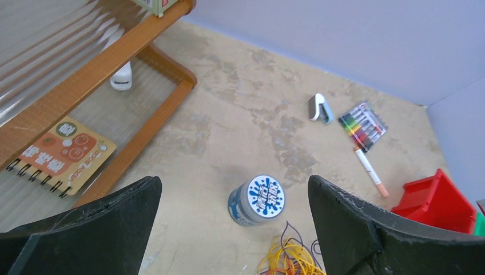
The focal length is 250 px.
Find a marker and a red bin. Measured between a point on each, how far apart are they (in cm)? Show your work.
Marker: at (361, 156), depth: about 55.4 cm
Red bin: at (446, 208), depth: about 55.6 cm
Gap in the image plane: about 23.3 cm
Depth gap = 55.6 - 55.4 = 0.2 cm
Distance = sqrt(gap in the image plane^2 + depth gap^2) = sqrt(23.3^2 + 0.2^2) = 23.3 cm
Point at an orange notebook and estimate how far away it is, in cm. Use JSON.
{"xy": [59, 161], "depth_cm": 29.1}
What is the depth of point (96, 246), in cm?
8.4
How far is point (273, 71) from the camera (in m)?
0.563
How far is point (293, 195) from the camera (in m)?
0.444
